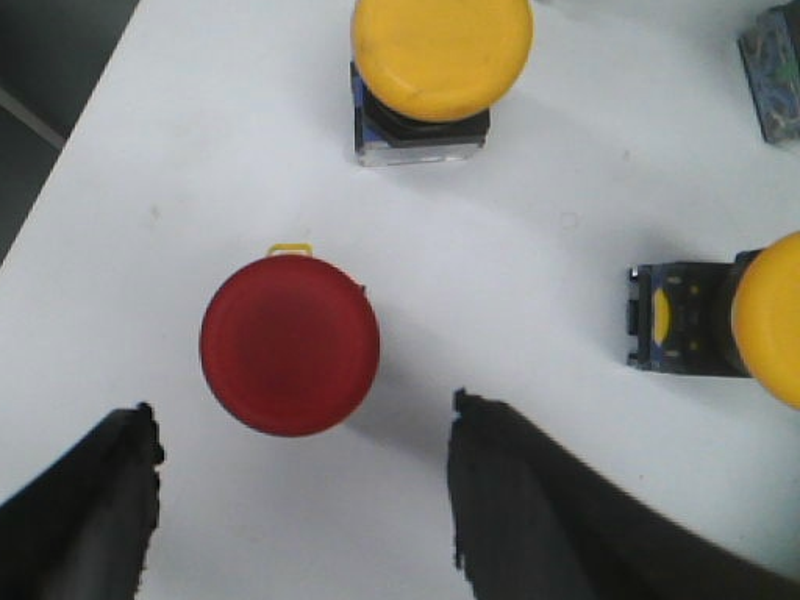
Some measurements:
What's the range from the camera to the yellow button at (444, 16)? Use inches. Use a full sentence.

In this image, the depth of the yellow button at (444, 16) is roughly 6.4 in.

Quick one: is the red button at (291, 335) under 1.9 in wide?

Yes

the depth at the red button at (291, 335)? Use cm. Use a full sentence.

From the lens, the red button at (291, 335) is about 15.9 cm away.

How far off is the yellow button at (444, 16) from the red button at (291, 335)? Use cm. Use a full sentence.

The Euclidean distance from the red button at (291, 335) to the yellow button at (444, 16) measures 7.4 cm.

